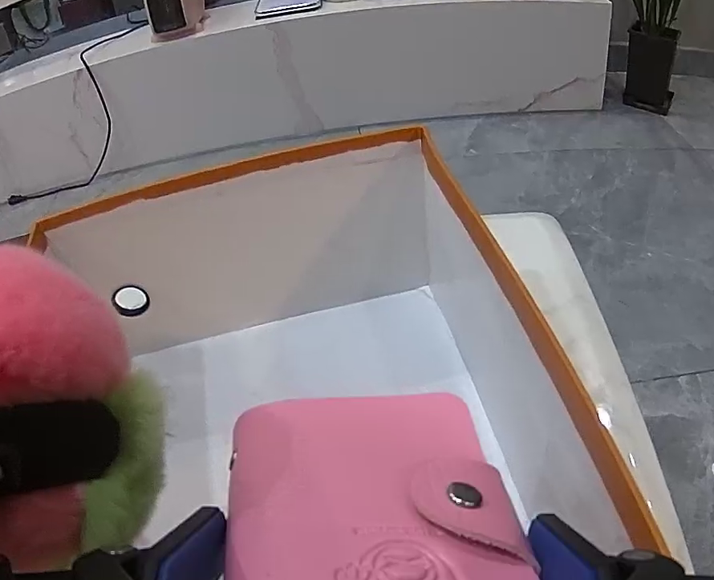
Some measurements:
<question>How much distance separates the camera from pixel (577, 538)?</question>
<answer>0.114 meters</answer>
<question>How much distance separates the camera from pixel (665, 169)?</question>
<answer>1.197 meters</answer>
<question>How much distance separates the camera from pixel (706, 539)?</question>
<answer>0.604 meters</answer>
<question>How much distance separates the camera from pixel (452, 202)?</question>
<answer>0.268 meters</answer>
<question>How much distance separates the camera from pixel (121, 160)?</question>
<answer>1.416 meters</answer>
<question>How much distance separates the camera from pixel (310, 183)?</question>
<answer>0.311 meters</answer>
